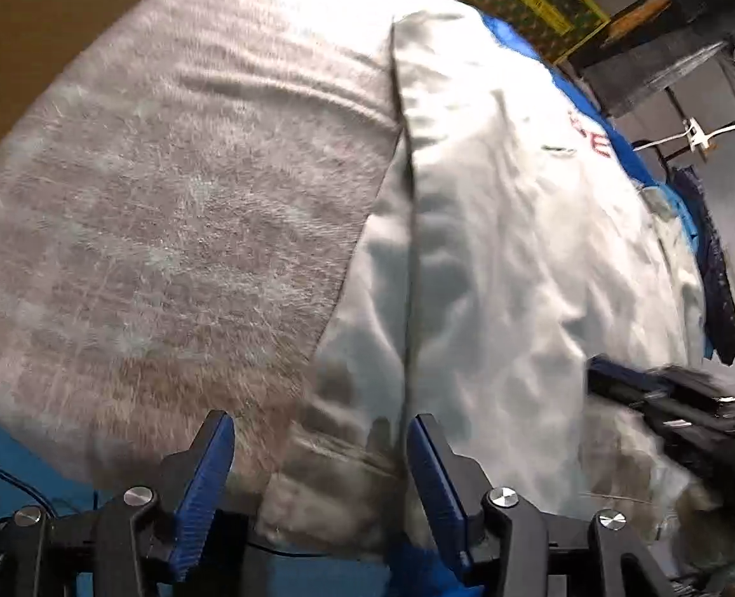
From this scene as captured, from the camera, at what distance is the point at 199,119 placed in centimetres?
18.2

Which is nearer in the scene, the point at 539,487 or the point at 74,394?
the point at 74,394

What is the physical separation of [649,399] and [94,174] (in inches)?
12.80

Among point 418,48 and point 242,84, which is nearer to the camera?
point 242,84

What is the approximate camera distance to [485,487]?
0.083 meters

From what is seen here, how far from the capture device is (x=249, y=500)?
13.6 cm

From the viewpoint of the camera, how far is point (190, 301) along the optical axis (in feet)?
0.496

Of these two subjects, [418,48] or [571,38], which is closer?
[418,48]

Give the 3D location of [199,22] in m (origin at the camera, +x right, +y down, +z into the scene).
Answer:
(-0.111, -0.201, 0.211)

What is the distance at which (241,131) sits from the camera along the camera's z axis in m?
0.192

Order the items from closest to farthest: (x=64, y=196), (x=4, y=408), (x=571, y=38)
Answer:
(x=4, y=408) → (x=64, y=196) → (x=571, y=38)

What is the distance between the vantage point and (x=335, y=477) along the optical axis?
0.459 feet

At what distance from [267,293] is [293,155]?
83 mm

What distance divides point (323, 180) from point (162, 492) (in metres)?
0.172

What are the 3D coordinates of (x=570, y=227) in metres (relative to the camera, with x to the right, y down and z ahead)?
(0.165, -0.059, 0.286)

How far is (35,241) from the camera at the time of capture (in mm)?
124

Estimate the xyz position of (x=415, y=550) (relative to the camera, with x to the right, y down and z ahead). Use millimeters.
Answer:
(21, 94, 126)

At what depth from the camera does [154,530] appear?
0.205 feet

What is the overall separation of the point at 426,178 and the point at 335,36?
164 mm

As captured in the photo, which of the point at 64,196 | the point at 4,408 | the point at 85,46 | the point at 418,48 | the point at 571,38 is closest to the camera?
the point at 4,408

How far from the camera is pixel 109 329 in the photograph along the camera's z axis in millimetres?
131

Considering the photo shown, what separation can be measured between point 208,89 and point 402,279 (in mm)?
155
